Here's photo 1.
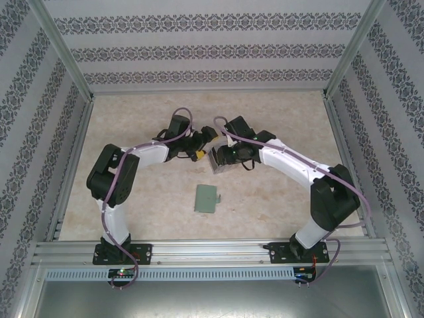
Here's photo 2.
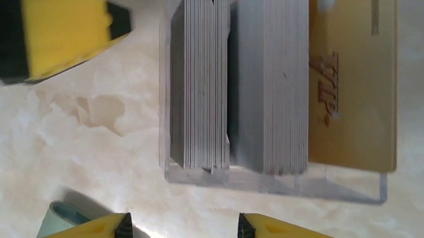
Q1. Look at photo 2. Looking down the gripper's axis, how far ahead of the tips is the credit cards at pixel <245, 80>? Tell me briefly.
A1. 65 millimetres more.

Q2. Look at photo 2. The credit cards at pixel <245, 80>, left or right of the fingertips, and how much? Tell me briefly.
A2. Approximately 28 millimetres to the right.

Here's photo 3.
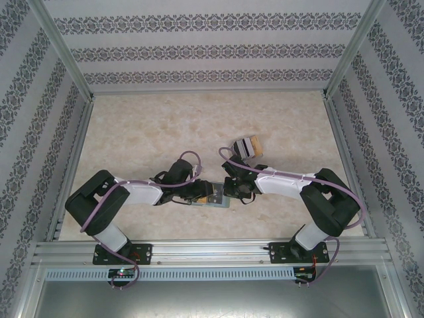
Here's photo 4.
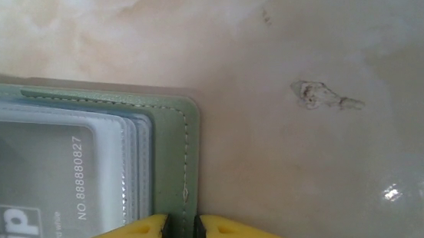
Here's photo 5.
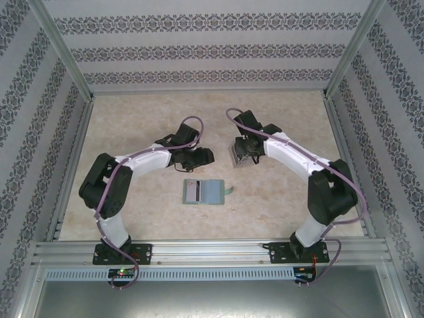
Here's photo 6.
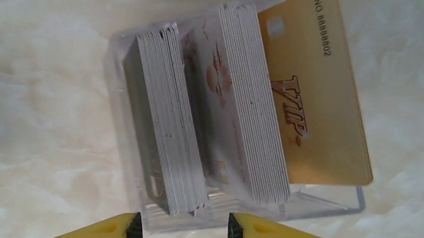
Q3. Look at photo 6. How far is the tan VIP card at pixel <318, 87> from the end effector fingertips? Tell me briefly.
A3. 82 millimetres from the fingertips.

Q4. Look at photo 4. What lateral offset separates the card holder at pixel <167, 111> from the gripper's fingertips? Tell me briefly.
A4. About 5 millimetres to the left, I think.

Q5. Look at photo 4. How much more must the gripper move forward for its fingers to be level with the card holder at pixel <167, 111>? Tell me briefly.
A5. 8 millimetres from the fingertips.

